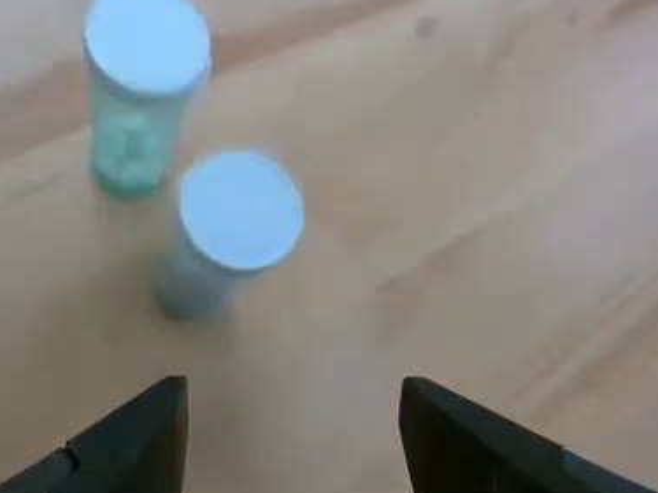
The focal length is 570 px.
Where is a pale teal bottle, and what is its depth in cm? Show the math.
Pixel: (146, 37)
Edges: (92, 91), (193, 91)
Span in the image = 193 - 92 = 101 px
True span ≈ 2.2 cm
Depth = focal length * true span / span in the image = 570 * 2.2 / 101 = 12.4 cm
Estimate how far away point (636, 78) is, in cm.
25.1
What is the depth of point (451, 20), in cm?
22.7
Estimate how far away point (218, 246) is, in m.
0.113
